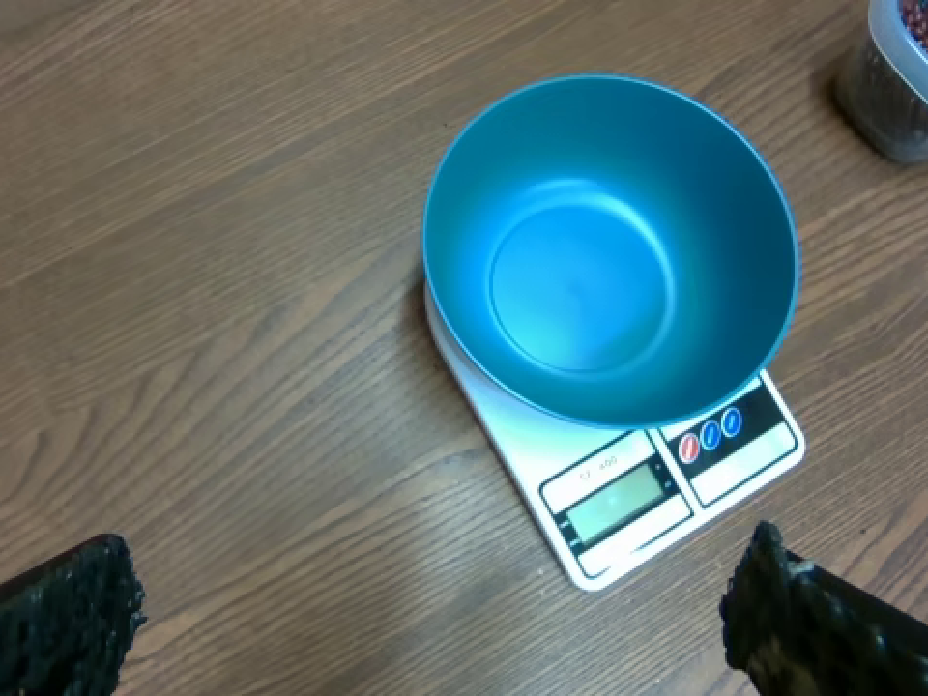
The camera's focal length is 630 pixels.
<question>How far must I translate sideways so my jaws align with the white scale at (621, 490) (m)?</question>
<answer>0.093 m right</answer>
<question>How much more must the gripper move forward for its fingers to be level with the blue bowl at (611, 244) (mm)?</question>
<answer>262 mm</answer>
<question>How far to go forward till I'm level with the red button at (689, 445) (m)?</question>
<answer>0.210 m</answer>
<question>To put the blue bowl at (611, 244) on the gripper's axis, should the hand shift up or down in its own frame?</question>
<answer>Down</answer>
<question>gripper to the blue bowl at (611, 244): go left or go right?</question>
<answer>Right</answer>
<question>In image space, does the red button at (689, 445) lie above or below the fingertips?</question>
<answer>Above</answer>
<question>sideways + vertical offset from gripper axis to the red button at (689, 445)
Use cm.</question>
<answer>13.2 cm right / 12.3 cm down</answer>
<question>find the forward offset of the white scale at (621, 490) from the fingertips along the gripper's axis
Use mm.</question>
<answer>193 mm</answer>
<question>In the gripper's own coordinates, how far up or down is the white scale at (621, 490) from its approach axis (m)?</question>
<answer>0.140 m down</answer>
